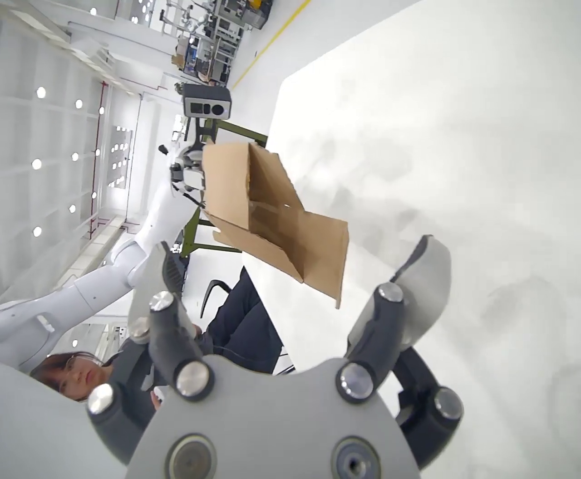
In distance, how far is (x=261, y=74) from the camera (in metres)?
2.976

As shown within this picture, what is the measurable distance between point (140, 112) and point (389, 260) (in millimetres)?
7508

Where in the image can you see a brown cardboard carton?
(273, 218)

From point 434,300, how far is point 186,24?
659.8cm

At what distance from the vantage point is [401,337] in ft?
0.218

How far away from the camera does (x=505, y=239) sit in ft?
0.521

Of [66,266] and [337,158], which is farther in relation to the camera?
[66,266]

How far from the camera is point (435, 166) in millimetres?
220

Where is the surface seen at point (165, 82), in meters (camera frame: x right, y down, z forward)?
(-3.212, -3.963, 5.772)

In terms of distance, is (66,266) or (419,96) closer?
(419,96)

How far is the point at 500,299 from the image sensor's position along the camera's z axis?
0.510 ft

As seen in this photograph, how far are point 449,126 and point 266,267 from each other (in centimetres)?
48.5

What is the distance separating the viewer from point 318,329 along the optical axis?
36.1cm

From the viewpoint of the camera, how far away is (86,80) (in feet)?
17.528

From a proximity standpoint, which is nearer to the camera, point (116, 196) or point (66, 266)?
point (66, 266)

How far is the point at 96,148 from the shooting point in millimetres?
6017

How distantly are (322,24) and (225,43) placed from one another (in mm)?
3828

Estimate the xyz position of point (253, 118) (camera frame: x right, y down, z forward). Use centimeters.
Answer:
(-39.9, -151.2, 301.5)
